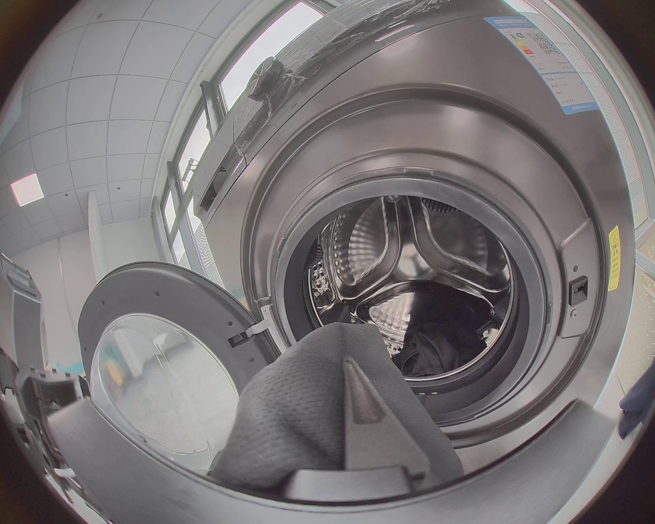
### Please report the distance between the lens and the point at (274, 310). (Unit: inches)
10.5 in

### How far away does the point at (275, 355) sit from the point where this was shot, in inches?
11.0 in

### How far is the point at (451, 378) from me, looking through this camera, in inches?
8.0 in

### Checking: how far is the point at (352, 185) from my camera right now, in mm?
148 mm

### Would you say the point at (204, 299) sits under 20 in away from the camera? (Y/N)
Y

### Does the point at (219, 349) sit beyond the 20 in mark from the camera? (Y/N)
N

